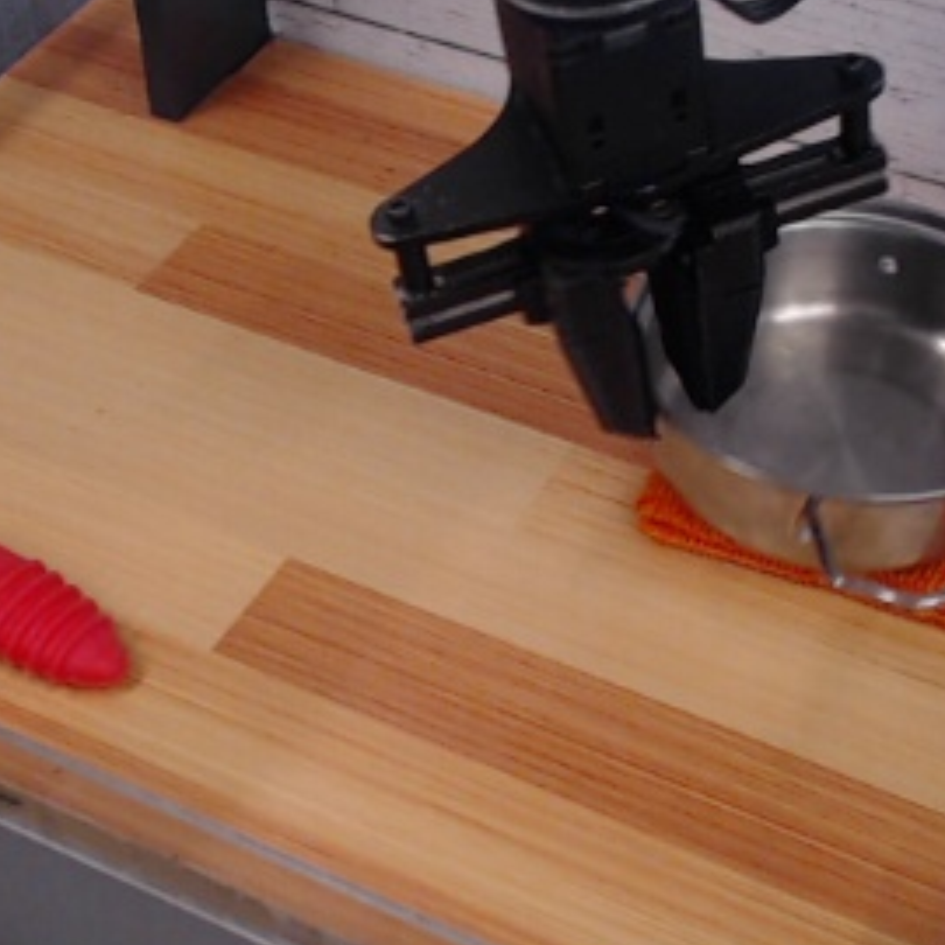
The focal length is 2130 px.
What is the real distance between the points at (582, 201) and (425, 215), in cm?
3.0
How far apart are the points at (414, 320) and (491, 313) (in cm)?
1.6
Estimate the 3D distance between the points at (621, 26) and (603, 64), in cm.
0.8
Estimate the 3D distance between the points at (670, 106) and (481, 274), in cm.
5.2
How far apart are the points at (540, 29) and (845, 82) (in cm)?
6.7
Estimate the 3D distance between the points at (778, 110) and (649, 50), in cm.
3.7
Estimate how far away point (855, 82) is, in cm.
40.8
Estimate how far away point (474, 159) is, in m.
0.410
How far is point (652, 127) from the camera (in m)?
0.392
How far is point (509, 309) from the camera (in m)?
0.419
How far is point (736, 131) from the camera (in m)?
0.403
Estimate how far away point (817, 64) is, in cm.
41.4
